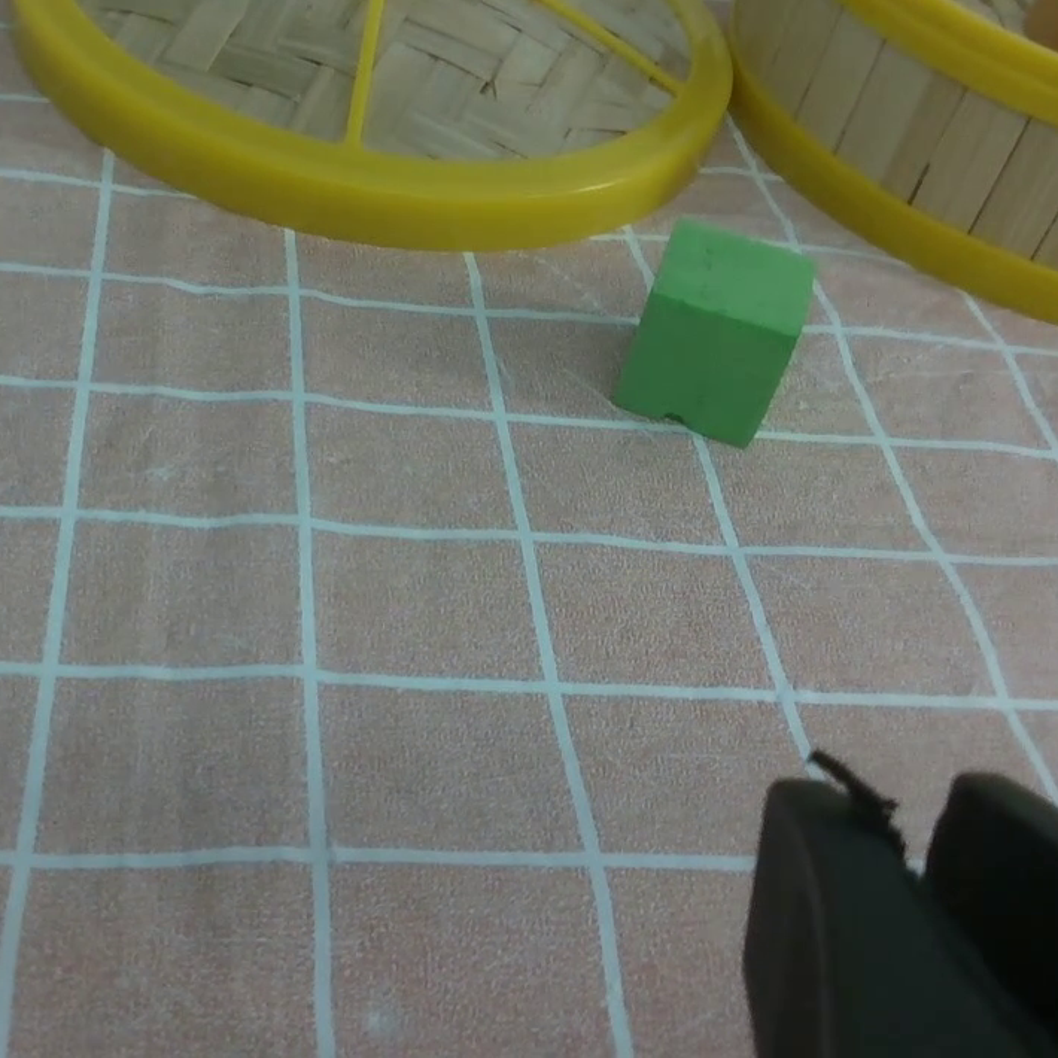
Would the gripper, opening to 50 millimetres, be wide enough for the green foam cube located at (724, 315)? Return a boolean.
True
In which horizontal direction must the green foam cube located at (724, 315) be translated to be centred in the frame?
Left
